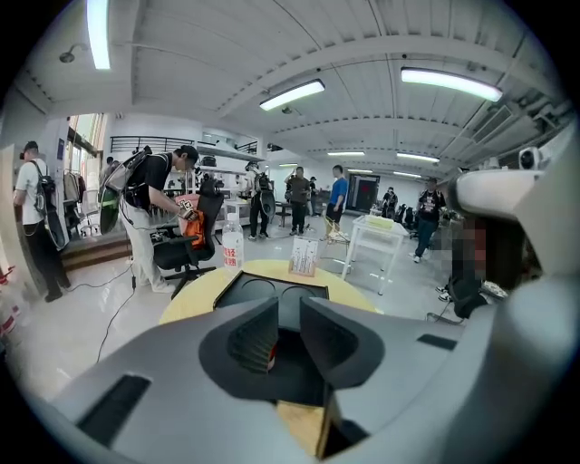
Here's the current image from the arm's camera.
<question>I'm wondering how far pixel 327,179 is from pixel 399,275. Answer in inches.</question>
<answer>174.6in</answer>
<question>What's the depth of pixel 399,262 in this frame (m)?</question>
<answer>2.155m</answer>
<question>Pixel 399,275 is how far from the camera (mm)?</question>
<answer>1732mm</answer>
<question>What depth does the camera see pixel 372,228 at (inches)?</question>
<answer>50.9in</answer>
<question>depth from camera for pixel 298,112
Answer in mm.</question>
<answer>2173mm</answer>
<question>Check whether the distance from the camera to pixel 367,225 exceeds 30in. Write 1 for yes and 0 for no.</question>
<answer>1</answer>
